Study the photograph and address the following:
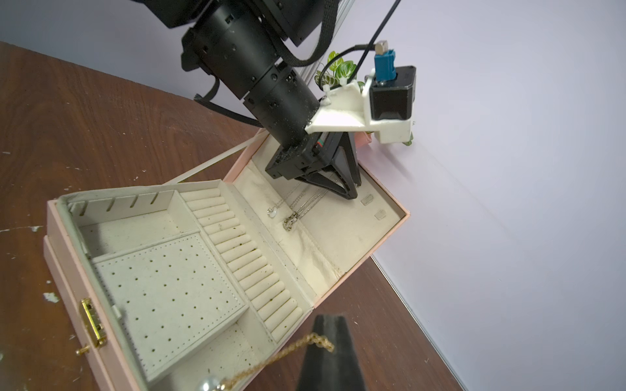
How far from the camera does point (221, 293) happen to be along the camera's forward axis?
24.5 cm

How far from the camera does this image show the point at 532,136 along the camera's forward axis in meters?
0.436

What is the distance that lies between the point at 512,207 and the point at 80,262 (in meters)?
0.655

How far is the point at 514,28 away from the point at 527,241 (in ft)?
1.371

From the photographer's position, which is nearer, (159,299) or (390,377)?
(159,299)

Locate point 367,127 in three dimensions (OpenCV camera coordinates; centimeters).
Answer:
(4.3, -5.5, 18.9)

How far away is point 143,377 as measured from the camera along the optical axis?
0.167 meters

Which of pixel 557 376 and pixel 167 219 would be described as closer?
pixel 167 219

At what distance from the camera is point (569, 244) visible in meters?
0.399

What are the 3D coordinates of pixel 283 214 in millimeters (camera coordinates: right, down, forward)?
(-53, 26, 334)

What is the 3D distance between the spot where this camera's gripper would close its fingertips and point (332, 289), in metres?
0.214

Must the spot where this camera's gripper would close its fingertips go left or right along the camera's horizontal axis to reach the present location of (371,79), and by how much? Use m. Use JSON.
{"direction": "right", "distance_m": 0.044}

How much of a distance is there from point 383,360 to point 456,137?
0.477 metres

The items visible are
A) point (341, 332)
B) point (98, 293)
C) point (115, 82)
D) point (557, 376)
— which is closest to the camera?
point (341, 332)

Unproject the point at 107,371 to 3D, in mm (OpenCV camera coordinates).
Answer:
(-177, 137, 183)

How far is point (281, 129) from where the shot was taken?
0.214 m

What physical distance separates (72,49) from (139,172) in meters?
0.317

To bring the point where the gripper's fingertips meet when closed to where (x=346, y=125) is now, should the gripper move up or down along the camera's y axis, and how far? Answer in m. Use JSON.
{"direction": "up", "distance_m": 0.108}

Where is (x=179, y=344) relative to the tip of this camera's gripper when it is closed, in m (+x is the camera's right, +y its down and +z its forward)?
(-0.124, 0.072, 0.098)

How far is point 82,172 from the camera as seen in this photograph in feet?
1.052

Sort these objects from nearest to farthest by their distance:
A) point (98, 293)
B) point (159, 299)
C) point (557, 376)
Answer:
1. point (98, 293)
2. point (159, 299)
3. point (557, 376)

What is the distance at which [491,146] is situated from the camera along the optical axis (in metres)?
0.471

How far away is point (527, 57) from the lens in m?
0.449

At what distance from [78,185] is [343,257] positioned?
383 mm

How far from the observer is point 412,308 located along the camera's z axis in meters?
0.553

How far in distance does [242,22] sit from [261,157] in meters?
0.190

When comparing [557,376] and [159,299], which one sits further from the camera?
[557,376]
